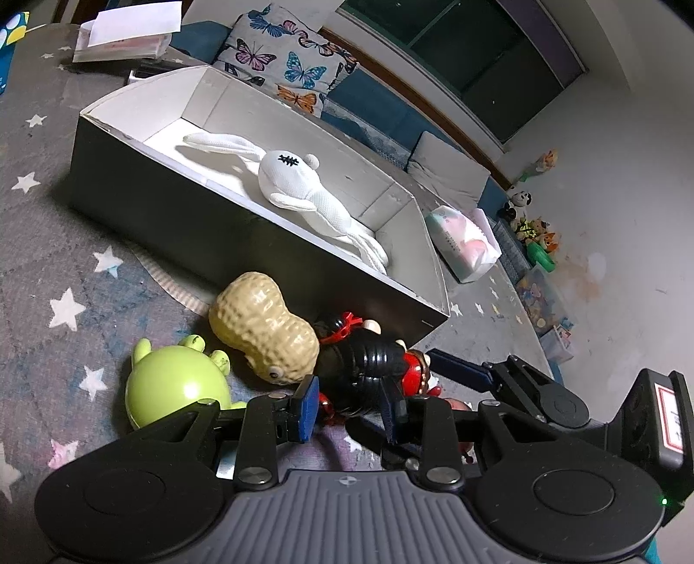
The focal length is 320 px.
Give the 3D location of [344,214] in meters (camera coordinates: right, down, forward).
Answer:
(-0.005, -0.082, 0.286)

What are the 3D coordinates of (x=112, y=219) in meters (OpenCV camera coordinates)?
(-0.152, -0.055, 0.160)

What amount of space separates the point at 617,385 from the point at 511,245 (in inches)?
50.16

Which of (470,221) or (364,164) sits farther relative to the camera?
(470,221)

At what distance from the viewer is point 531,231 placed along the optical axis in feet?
7.22

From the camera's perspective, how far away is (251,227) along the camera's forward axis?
0.548 feet

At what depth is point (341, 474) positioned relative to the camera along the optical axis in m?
0.06

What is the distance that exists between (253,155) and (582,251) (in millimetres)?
2396

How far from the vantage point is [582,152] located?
194.6 centimetres

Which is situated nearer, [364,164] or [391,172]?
[364,164]

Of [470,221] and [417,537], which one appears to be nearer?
[417,537]

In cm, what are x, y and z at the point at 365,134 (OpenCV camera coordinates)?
(9.7, -102.9, 175.3)

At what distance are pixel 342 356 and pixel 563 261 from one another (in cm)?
241.3

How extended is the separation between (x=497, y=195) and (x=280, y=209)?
250.4 centimetres

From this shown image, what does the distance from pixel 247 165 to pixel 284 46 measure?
1.41 m

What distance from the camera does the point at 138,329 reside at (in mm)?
153

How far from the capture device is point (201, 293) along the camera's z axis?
7.62 inches

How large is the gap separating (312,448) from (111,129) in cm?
22.1

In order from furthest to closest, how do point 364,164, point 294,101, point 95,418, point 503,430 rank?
1. point 294,101
2. point 364,164
3. point 95,418
4. point 503,430

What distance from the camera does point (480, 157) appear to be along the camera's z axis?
243.5 cm

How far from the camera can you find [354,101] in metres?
1.63

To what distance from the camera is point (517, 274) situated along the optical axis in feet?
6.67

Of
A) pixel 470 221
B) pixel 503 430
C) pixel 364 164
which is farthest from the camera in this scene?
pixel 470 221
